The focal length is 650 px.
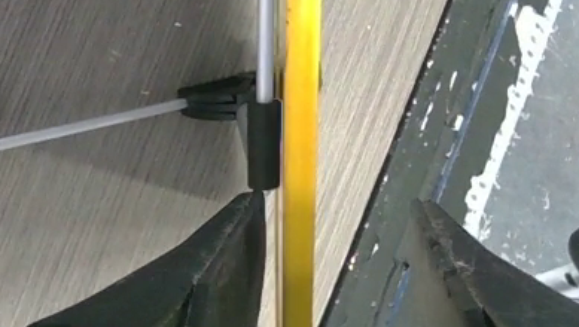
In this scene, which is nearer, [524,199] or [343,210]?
[343,210]

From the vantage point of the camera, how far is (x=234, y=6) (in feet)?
1.029

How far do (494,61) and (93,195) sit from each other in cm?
30.3

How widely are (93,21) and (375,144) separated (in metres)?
0.196

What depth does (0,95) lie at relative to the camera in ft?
0.853

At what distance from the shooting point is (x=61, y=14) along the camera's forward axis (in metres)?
0.265

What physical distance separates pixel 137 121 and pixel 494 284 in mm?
235

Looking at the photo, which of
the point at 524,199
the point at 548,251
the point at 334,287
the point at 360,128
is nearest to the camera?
the point at 360,128

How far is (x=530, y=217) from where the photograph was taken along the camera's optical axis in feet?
1.818

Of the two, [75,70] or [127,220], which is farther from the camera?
[127,220]

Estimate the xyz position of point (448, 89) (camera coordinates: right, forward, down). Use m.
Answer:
(0.111, 0.438, -0.051)

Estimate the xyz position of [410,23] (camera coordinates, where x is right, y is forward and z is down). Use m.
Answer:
(0.076, 0.396, -0.089)

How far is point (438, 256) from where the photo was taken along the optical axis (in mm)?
102

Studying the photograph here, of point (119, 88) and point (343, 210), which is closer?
point (119, 88)

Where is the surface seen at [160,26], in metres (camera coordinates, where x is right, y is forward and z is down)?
(-0.058, 0.292, -0.062)

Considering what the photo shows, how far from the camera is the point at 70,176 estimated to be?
287mm

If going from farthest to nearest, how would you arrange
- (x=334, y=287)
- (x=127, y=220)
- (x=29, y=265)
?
(x=334, y=287), (x=127, y=220), (x=29, y=265)

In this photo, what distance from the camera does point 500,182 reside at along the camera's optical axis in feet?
1.664

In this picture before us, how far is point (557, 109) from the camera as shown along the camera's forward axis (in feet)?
1.761

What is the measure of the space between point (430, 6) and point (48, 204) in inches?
10.10

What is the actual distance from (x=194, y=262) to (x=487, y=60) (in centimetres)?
39.9

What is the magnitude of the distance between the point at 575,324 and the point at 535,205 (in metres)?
0.517

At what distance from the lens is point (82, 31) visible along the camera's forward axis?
0.893 ft
